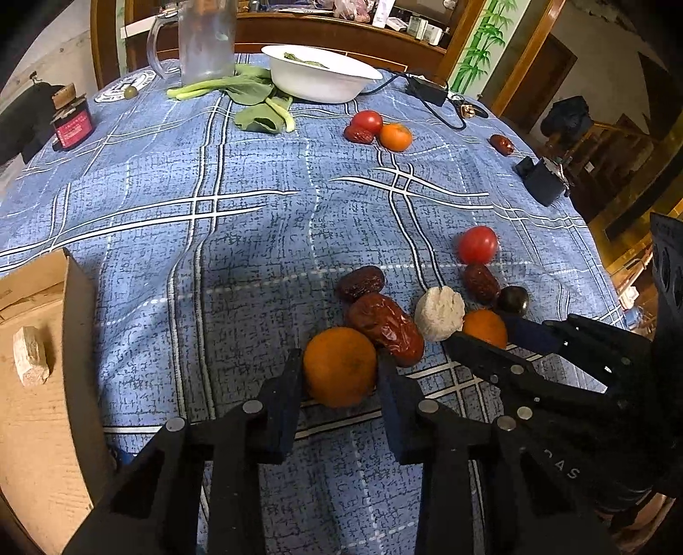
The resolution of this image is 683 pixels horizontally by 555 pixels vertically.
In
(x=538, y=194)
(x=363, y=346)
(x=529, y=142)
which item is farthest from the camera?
(x=529, y=142)

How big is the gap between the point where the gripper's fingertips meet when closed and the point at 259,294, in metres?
0.055

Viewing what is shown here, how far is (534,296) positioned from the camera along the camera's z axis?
18.8cm

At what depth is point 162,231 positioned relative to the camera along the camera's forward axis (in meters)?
0.142

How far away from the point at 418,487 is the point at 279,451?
0.095m

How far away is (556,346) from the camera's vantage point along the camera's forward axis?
115 millimetres

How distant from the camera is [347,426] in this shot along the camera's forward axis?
0.386 feet

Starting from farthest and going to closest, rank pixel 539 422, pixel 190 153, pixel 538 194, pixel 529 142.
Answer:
pixel 529 142, pixel 538 194, pixel 190 153, pixel 539 422

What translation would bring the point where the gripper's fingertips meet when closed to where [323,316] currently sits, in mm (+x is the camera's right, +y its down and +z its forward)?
(-9, -19, 11)

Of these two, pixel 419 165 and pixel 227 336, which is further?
pixel 419 165

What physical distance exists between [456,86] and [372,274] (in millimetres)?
1086

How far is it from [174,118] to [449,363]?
354 mm

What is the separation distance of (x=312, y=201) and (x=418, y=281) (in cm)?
8.6

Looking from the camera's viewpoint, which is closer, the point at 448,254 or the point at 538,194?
the point at 448,254

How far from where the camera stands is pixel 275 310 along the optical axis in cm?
13.7

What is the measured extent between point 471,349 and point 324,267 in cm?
9.6

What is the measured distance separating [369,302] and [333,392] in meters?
0.049

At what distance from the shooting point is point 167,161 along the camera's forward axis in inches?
6.47

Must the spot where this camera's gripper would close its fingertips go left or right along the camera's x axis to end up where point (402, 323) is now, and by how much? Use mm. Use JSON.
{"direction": "right", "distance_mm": 31}

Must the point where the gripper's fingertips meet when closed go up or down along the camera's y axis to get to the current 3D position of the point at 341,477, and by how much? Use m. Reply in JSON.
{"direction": "down", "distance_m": 0.058}

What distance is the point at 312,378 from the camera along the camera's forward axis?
0.103 m

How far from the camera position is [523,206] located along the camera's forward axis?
0.263 meters

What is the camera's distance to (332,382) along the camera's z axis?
0.332ft

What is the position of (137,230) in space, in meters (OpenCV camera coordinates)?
(-0.140, -0.039, 0.138)

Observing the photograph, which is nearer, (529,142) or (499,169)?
(499,169)

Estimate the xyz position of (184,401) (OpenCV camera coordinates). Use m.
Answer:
(-0.077, 0.056, 0.104)

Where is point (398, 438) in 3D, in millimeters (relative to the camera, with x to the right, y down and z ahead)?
(17, 44, 67)
